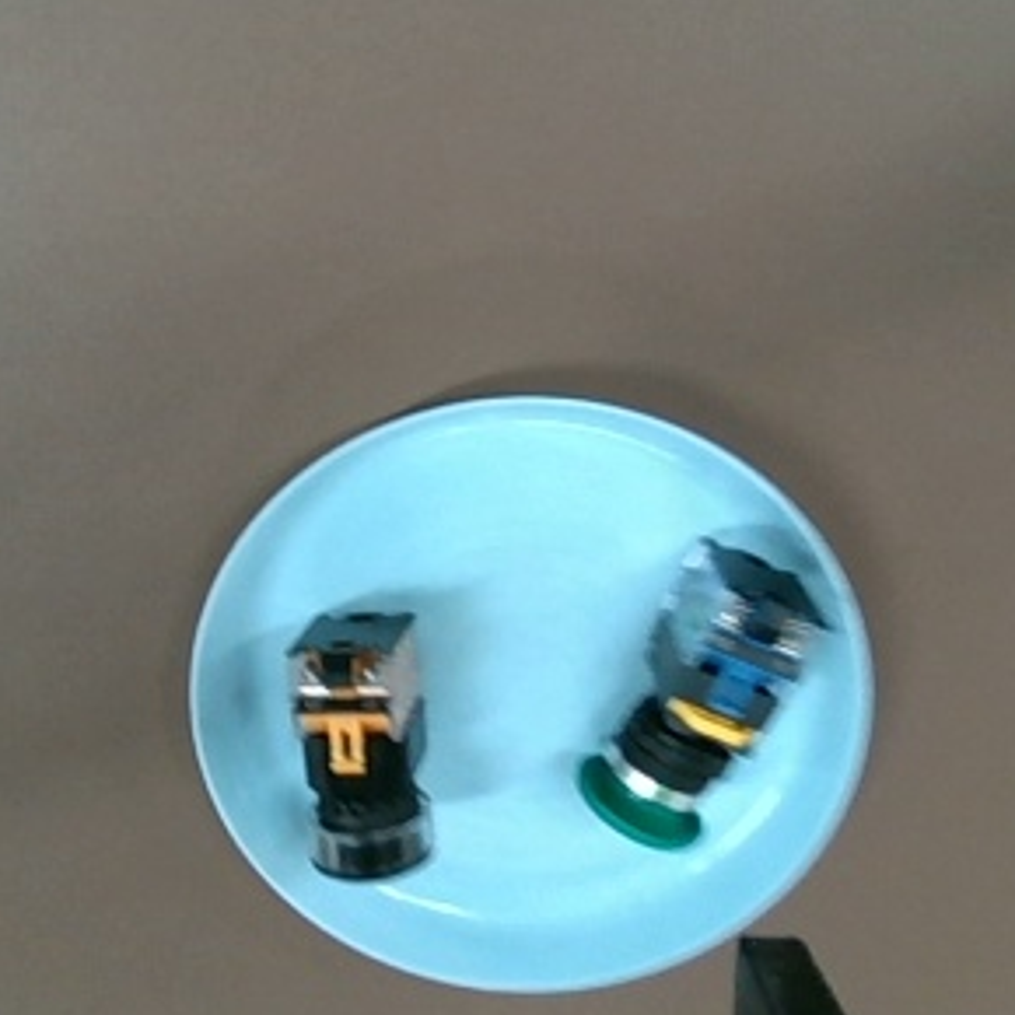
**Question:** Grasp planning: width of the pale blue round plate at column 523, row 519 in centimetres? Digits only.
**Answer:** 18.6

